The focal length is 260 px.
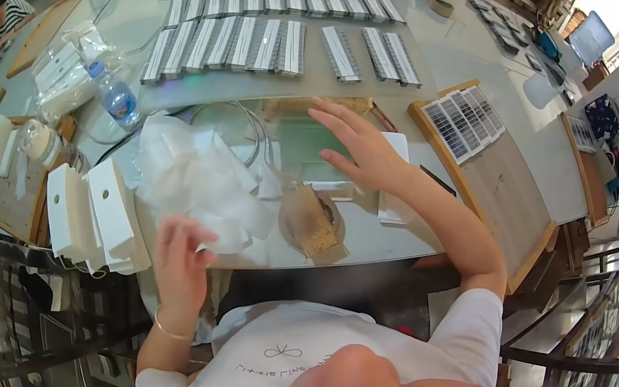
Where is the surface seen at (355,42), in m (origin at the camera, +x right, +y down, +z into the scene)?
(0.086, -0.270, 0.406)

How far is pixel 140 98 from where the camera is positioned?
1.182ft

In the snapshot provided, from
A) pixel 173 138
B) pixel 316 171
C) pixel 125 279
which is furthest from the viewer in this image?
pixel 125 279

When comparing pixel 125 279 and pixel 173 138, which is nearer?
pixel 173 138

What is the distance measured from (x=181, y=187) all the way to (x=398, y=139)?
15.23 inches

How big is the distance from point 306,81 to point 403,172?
0.668 ft

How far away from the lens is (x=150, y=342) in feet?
1.022

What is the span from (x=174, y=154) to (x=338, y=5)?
16.79 inches

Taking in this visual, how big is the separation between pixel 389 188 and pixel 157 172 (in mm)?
360

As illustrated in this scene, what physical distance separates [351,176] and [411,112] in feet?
0.891

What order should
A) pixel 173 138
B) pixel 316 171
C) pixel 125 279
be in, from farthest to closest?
pixel 125 279
pixel 316 171
pixel 173 138

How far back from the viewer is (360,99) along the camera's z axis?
423mm

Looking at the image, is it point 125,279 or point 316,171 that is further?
point 125,279

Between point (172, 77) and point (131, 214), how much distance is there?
25.7 centimetres

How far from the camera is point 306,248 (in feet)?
1.206

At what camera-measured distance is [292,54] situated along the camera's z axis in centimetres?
37.9

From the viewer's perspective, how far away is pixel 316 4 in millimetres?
422

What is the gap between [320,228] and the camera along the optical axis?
376 mm

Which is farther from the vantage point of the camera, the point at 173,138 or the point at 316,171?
the point at 316,171

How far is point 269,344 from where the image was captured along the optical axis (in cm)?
31.4

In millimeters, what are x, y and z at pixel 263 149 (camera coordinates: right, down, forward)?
(-81, -77, 451)

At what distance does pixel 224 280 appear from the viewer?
2.101ft

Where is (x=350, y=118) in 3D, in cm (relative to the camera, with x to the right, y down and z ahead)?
(5.6, -10.3, 34.2)
